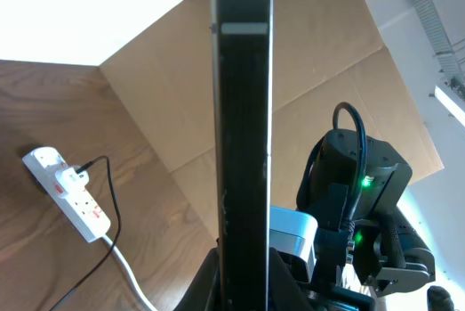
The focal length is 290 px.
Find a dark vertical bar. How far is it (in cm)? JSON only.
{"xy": [242, 27], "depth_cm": 4.8}
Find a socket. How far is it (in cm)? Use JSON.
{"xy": [44, 161], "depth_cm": 53.7}
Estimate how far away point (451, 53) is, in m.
2.743
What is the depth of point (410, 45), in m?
3.023
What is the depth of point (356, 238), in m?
0.264
